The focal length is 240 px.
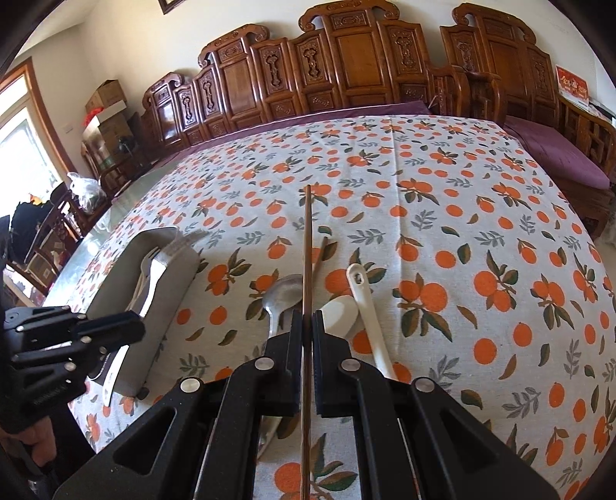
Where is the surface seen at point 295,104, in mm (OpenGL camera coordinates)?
(-63, 837, -1084)

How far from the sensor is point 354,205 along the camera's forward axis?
0.278 meters

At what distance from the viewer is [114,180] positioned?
1.315m

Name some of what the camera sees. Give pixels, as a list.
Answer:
- chopstick (307, 250)

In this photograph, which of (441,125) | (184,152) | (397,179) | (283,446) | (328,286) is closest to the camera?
(283,446)

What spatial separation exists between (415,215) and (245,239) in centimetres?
20.4

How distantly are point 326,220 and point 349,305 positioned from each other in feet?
0.402

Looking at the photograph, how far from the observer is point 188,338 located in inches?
8.23

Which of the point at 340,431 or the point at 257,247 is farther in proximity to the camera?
the point at 257,247

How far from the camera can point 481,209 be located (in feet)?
0.720

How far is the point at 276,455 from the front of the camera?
12.3 centimetres

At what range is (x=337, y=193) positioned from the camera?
0.303 m

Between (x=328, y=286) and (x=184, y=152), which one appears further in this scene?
(x=184, y=152)

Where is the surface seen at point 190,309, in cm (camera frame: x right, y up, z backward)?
(-12.7, -5.4, -23.5)

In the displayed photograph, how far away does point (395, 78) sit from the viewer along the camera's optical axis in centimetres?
83.5

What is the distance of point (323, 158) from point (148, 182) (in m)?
0.705

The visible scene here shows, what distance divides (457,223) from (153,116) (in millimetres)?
2126

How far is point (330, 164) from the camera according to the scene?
1.196ft
